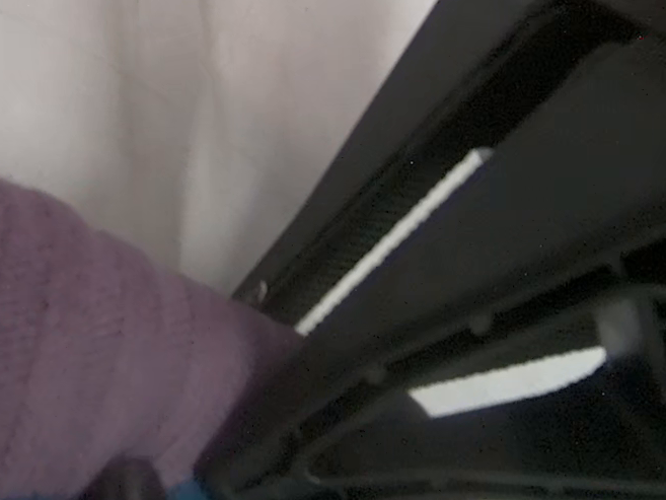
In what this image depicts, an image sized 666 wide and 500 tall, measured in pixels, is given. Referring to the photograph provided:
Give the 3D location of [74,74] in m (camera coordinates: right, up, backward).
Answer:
(-0.045, 0.028, -0.111)

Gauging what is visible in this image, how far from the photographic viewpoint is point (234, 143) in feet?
0.460

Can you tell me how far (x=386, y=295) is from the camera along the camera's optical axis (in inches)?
3.69

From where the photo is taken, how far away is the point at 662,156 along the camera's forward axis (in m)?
0.081

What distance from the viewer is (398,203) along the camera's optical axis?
4.32 inches

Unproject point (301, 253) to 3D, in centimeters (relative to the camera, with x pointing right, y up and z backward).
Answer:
(-0.6, 0.0, -11.0)

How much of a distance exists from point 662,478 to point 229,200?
0.246 ft

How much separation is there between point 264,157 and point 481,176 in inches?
2.50

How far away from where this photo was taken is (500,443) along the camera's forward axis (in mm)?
115

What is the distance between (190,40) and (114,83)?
0.072 feet

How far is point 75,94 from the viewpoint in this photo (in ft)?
0.364

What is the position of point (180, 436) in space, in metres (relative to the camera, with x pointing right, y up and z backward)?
(-0.021, -0.024, -0.097)

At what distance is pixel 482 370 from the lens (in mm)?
98

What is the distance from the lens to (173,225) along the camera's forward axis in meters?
0.127

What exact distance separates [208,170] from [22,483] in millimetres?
72

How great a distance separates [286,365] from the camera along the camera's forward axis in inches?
3.93

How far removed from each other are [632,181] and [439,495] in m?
0.052

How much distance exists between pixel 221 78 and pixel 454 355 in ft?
0.239
